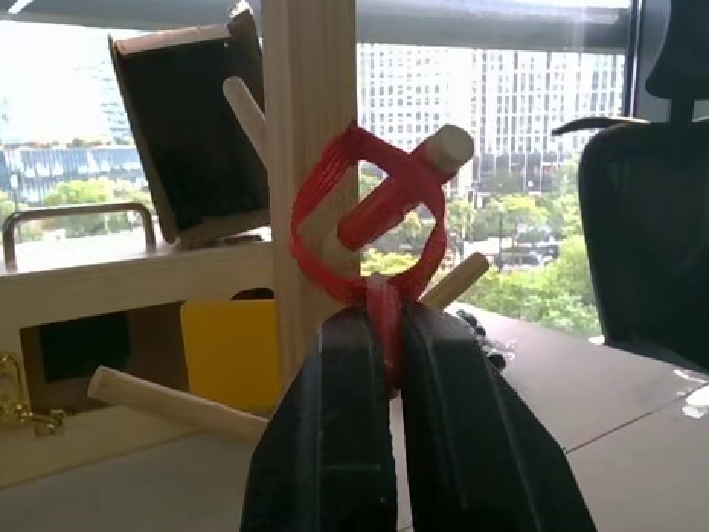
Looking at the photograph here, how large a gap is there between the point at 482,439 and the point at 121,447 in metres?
0.39

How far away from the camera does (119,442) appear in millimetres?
401

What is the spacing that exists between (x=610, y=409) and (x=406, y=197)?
0.48m

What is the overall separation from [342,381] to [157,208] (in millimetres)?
372

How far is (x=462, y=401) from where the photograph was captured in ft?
0.23

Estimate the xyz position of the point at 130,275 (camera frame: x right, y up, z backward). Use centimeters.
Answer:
(-14.8, -0.6, -38.9)

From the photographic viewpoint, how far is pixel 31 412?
0.37 metres

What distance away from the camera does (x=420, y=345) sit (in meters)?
0.08

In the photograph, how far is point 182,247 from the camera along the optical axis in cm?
42.3

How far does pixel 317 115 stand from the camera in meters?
0.13

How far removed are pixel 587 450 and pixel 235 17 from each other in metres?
0.41

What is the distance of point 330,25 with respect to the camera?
0.439 feet

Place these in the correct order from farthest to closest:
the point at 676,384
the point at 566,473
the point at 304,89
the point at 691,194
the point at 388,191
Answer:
the point at 691,194, the point at 676,384, the point at 304,89, the point at 388,191, the point at 566,473

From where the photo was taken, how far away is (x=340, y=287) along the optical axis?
0.10 metres

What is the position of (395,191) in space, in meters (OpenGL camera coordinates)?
(0.007, 0.012, -0.100)

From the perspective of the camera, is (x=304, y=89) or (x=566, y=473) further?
(x=304, y=89)

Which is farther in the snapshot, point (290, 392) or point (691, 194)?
point (691, 194)

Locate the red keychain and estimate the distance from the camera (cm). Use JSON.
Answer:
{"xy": [371, 224], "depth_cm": 10.5}
